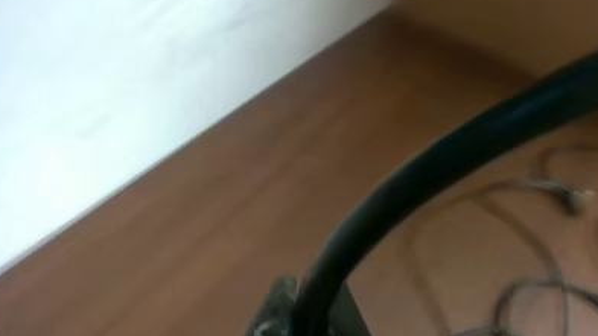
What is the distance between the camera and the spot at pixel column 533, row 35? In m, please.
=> approximately 0.815 metres
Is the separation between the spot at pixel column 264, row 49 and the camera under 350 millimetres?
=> no
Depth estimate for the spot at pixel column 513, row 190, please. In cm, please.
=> approximately 61.8 centimetres
